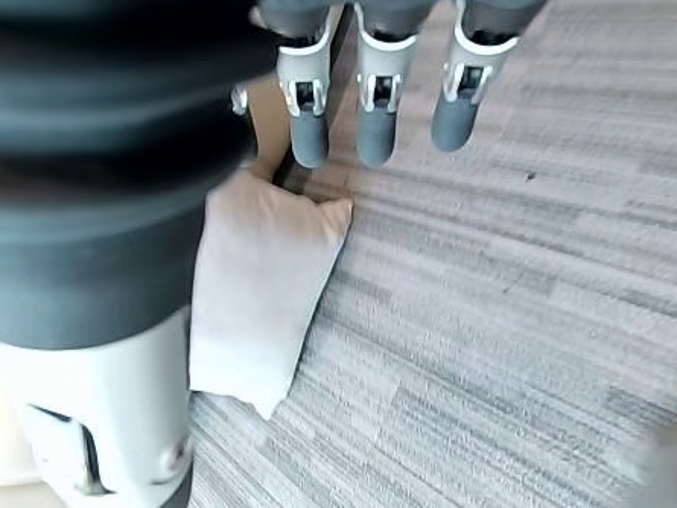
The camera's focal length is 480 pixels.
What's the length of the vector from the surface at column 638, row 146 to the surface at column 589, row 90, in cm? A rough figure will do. It's about 10 centimetres.
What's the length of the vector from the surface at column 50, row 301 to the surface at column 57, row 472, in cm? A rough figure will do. It's about 4 centimetres.
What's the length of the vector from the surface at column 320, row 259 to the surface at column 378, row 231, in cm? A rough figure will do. It's about 11 centimetres.
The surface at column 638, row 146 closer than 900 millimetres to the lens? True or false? True.
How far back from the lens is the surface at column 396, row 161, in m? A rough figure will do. Looks like 0.78 metres.
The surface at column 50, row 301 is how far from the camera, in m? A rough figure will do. Roughly 0.06 metres from the viewpoint.
